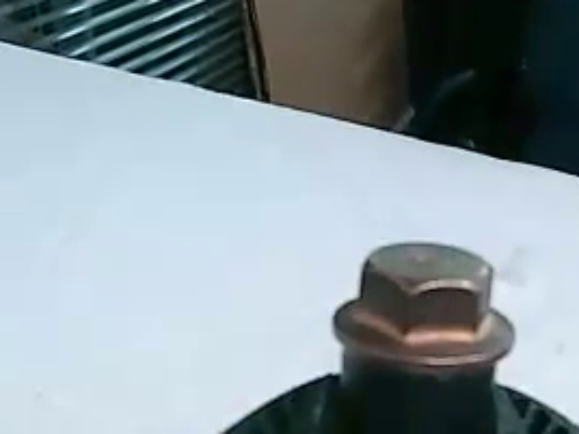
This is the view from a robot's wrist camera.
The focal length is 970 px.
how much farther is the surface at (59, 124) compared to the surface at (57, 292)
The range offset of the surface at (59, 124) beyond the surface at (57, 292) is 144 mm.
Checking: how far is the surface at (7, 178) from my camera right now?
From the viewpoint of this photo, the surface at (7, 178) is 505 mm away.
What's the camera depth reading for the surface at (266, 426)?
The distance between the lens and the surface at (266, 426) is 118 mm.
I'd like the distance from the camera to the surface at (461, 318).
The z-distance from the camera to the surface at (461, 318) is 113 mm.
Q: distance between the surface at (7, 178) and the surface at (59, 124)?
The surface at (59, 124) lies at a distance from the surface at (7, 178) of about 65 mm.
Say the depth of the surface at (547, 292).
From the look of it, the surface at (547, 292) is 409 mm from the camera.
What is the depth value of the surface at (147, 14)?
The distance from the camera to the surface at (147, 14) comes out to 1485 mm.
